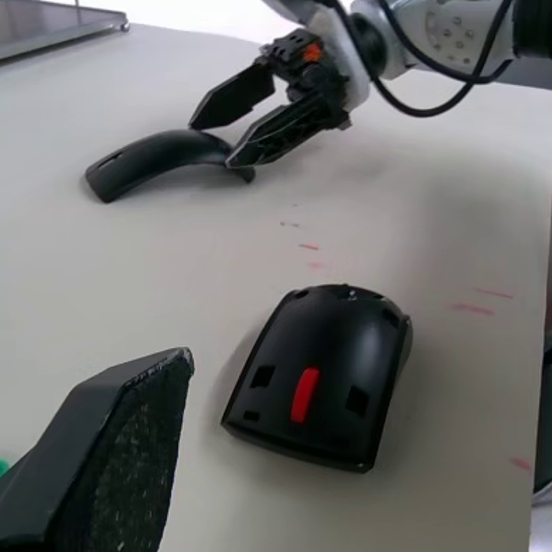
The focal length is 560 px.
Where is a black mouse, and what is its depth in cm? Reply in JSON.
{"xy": [312, 395], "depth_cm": 19.7}
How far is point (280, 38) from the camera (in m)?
0.382
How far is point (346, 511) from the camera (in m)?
0.189
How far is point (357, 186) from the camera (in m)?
0.395
